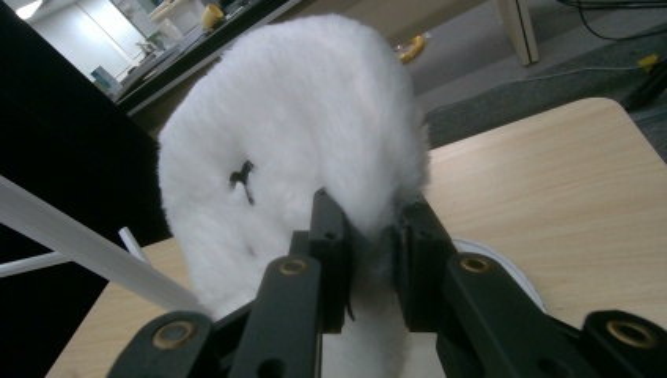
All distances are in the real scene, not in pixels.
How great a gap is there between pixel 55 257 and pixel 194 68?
1070mm

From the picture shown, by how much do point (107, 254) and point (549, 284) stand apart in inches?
11.43

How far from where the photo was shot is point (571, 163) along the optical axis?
0.903 ft

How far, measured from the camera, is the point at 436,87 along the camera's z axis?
1.658m

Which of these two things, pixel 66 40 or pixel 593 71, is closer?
pixel 593 71

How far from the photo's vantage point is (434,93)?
64.17 inches

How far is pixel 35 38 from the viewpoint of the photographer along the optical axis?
1147 millimetres

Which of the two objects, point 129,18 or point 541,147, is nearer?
point 541,147

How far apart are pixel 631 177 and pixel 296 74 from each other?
0.873 ft

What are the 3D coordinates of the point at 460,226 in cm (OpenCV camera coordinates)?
(11.1, 3.2, 29.7)

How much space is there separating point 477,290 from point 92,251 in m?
0.230

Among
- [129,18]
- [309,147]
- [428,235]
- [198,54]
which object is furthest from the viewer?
[129,18]

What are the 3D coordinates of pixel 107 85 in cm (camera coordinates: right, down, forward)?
(-141.6, -64.7, 213.6)

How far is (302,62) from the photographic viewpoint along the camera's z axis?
9.7 cm

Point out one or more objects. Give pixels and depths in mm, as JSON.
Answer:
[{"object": "white fur", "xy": [301, 150], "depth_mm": 113}]

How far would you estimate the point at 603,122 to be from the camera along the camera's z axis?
283 millimetres

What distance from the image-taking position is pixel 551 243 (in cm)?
24.4

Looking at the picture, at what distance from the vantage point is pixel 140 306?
51.5 centimetres
